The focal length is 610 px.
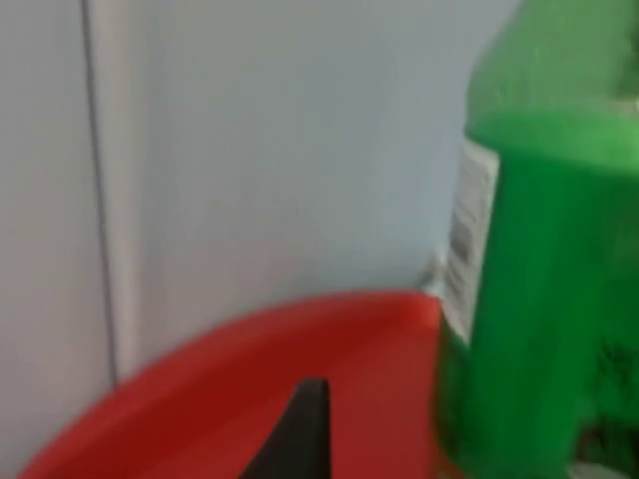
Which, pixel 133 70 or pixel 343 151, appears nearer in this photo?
pixel 133 70

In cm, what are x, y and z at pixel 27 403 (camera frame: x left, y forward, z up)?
(10.5, 21.9, -5.4)

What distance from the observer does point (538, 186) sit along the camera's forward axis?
8.2 centimetres

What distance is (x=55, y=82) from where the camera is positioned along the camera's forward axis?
0.631 ft

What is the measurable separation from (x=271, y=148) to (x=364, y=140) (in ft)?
0.259

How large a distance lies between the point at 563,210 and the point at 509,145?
0.48 inches

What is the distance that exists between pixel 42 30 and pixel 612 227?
0.567 feet

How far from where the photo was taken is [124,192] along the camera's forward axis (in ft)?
0.739

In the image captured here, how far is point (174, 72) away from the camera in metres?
0.226

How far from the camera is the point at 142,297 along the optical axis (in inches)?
9.72

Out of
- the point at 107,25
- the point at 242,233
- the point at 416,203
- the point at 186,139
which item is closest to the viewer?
the point at 107,25

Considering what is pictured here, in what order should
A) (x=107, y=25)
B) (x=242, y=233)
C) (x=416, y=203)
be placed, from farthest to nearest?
1. (x=416, y=203)
2. (x=242, y=233)
3. (x=107, y=25)

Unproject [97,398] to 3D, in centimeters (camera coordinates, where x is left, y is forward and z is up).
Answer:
(8.8, 24.1, -5.8)

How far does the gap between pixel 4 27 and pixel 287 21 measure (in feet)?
0.393

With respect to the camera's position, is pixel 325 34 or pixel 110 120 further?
pixel 325 34

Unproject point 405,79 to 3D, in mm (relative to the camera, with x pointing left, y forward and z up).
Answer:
(-48, 358, 100)

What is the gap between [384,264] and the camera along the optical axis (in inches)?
16.18

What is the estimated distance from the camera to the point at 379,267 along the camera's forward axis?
0.407m

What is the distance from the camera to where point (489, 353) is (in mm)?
95

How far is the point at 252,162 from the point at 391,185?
0.435 ft

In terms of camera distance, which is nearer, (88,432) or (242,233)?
(88,432)

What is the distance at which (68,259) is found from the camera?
21.5cm

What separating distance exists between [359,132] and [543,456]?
0.262 meters
